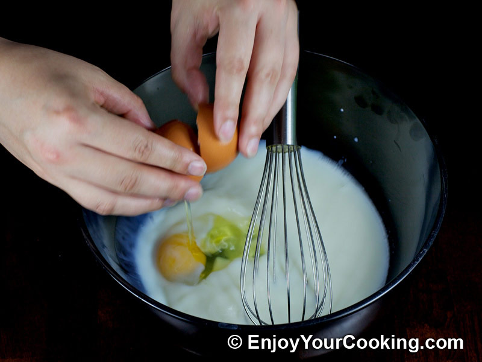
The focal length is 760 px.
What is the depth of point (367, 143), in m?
0.658
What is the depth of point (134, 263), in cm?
61.6
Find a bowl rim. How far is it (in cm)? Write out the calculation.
Position in the image: (309, 321)
Opposite edges: (125, 288), (444, 204)
Span in pixels = √((444 − 125)² + (288 − 204)²) = 330 px
Physical span ≈ 21.7 cm
Depth = focal length × physical span ÷ span in pixels = 760 × 21.7 ÷ 330 = 50.0 cm
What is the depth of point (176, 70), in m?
0.598
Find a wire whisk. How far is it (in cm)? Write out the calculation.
Position in the image: (284, 236)
Opposite edges: (285, 321), (294, 81)
Span in pixels = √((294 − 285)² + (321 − 81)²) = 240 px
Physical span ≈ 19.0 cm
Depth = focal length × physical span ÷ span in pixels = 760 × 19.0 ÷ 240 = 60.2 cm
